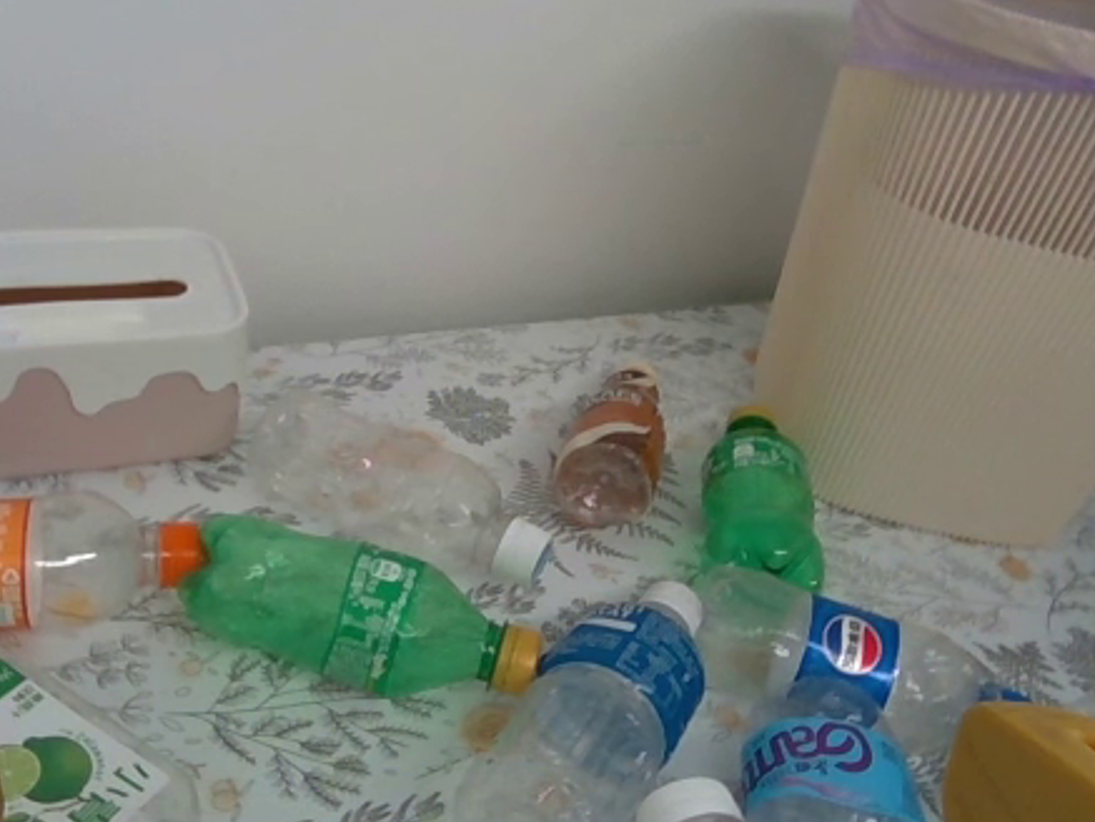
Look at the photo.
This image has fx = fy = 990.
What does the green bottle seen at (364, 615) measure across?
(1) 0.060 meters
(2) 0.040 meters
1
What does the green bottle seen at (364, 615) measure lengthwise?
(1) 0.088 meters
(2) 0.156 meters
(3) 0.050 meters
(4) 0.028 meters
2
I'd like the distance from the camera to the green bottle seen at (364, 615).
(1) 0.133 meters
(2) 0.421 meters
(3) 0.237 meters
2
